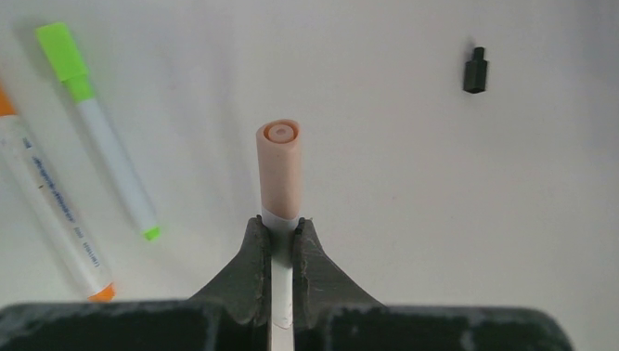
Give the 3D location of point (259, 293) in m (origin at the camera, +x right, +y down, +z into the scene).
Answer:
(-0.010, 0.024, 0.081)

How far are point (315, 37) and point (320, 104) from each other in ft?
0.136

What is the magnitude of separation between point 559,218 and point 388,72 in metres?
0.216

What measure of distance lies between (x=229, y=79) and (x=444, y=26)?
0.175m

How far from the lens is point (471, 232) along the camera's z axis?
30.6 cm

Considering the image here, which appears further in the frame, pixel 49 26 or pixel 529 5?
pixel 529 5

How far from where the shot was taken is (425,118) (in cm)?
28.7

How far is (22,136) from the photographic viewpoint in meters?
0.166

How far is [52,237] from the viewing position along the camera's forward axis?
17.3 centimetres

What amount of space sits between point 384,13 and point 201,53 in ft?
0.434

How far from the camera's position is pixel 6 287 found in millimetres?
166

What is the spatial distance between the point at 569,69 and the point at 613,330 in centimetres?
25.3

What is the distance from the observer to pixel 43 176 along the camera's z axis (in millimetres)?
169

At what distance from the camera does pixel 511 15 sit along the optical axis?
0.338 meters

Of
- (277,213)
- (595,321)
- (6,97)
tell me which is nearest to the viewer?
(277,213)

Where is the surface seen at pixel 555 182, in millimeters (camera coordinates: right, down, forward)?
(215, 6, 358)

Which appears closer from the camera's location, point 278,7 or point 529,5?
point 278,7

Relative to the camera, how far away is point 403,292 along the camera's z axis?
10.72 inches

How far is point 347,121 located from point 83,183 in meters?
0.154

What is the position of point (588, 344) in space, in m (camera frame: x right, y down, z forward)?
(0.255, 0.154, 0.374)

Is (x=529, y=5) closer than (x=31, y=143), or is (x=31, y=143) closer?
(x=31, y=143)

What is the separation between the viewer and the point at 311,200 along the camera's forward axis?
24.1 centimetres

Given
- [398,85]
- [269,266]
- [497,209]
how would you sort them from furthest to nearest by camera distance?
[497,209] → [398,85] → [269,266]
